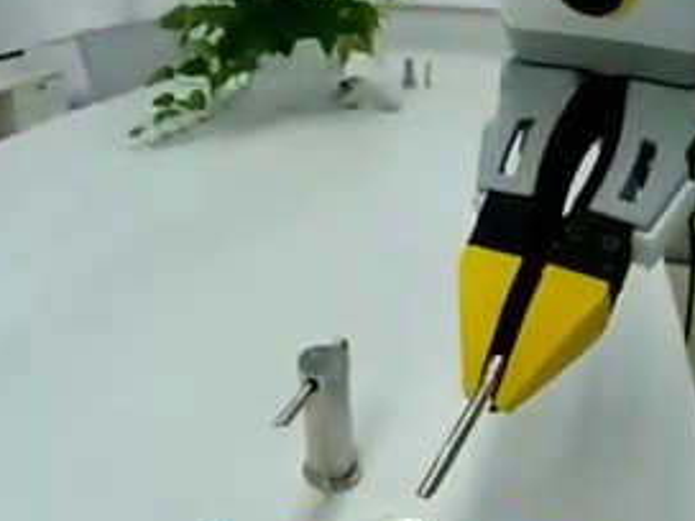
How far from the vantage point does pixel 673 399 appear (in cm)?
25.5

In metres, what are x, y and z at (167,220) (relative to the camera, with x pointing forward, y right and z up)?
(0.499, -0.172, 0.040)

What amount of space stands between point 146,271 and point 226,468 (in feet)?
0.731

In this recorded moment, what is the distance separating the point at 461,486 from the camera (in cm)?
21.9

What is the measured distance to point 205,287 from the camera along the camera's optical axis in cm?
38.3

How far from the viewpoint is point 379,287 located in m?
0.376

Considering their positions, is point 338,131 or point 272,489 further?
point 338,131

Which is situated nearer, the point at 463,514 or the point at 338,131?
the point at 463,514

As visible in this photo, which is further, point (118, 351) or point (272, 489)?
point (118, 351)

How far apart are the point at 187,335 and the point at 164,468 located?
0.110 meters

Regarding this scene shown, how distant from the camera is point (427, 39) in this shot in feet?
7.854

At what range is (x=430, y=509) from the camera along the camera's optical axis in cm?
20.9

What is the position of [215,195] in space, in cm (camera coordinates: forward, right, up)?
(55.4, -13.8, 6.9)

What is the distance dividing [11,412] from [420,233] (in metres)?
0.338

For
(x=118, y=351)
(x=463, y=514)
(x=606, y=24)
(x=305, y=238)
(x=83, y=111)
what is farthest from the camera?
(x=83, y=111)

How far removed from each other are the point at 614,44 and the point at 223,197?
0.446 meters

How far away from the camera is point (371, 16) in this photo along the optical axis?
95.3cm

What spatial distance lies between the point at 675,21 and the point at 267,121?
2.575ft

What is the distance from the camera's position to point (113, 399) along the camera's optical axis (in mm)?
276

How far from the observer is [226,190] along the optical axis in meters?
0.566

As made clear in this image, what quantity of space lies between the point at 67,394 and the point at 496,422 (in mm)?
240

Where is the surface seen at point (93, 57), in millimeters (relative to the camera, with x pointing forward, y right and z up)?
(1287, -695, 559)

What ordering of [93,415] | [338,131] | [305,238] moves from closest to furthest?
[93,415] < [305,238] < [338,131]
